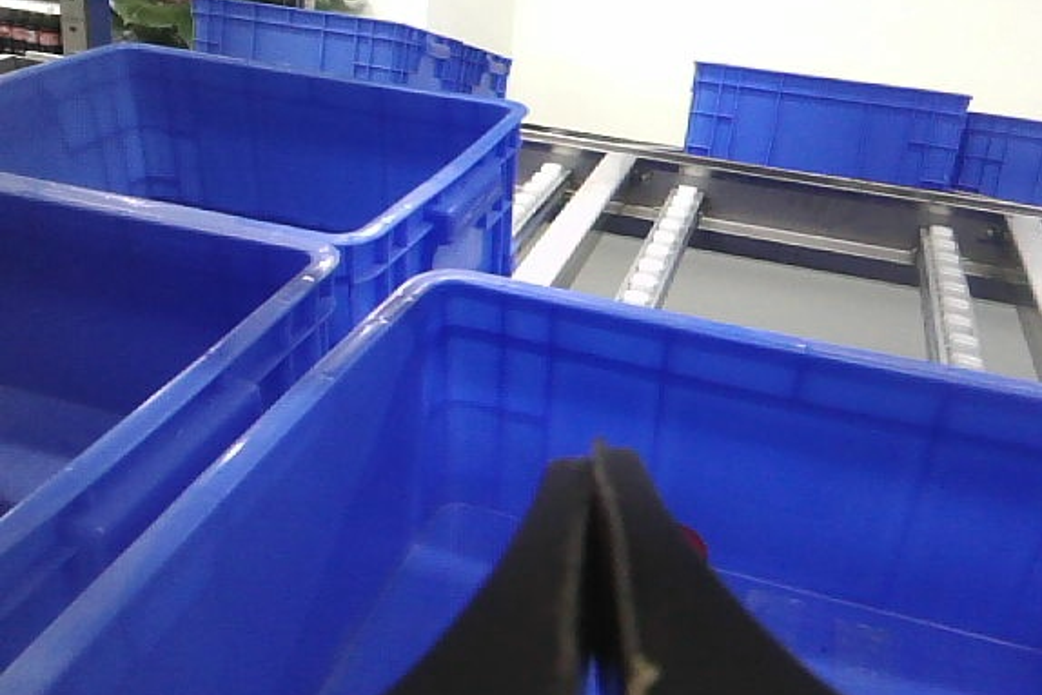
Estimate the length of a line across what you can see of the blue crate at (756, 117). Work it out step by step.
True size ≈ 41.8 cm
Edge pixels: (692, 106), (958, 143)
Apparent size = √((958 - 692)² + (143 - 106)²) = 269 px
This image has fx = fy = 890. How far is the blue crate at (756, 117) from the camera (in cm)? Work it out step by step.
Distance from the camera = focal length · true size / apparent size = 890 · 41.8 / 269 = 138.3 cm
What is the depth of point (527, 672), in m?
0.07
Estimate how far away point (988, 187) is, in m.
1.69
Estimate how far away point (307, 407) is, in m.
0.39
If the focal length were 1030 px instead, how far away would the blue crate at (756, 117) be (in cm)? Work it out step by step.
Distance from the camera = focal length · true size / apparent size = 1030 · 41.8 / 269 = 160.1 cm
